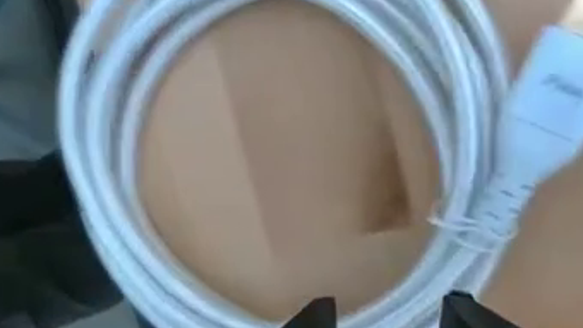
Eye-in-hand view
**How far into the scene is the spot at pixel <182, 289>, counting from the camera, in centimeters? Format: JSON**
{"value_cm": 18.4}

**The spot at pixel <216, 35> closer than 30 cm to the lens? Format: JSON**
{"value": true}

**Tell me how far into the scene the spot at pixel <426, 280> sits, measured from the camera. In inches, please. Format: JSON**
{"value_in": 5.6}

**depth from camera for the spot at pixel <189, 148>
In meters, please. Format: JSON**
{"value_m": 0.186}

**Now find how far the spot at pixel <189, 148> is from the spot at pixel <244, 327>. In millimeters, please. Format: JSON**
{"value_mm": 61}

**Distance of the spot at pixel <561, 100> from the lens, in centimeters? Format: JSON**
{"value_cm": 11.9}

